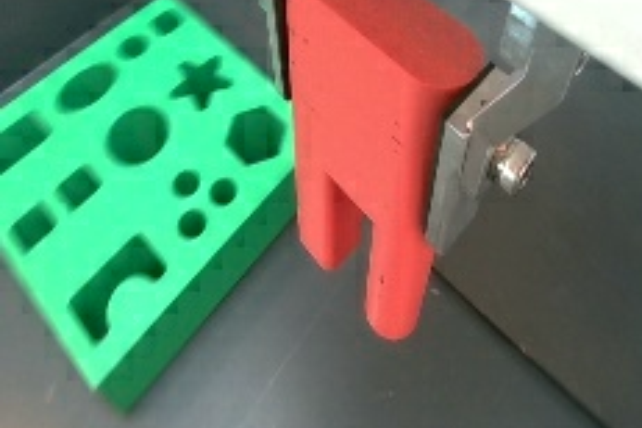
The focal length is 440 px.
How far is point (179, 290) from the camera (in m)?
0.31
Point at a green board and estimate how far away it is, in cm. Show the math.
Position in the image: (145, 173)
Opposite edges: (25, 94), (234, 281)
Size in the image = sqrt((234 - 25)^2 + (281 - 94)^2) = 280 px
Real size ≈ 23.4 cm
Depth = focal length * real size / size in the image = 440 * 23.4 / 280 = 36.8 cm
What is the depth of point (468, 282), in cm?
36.1
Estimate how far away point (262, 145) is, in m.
0.42
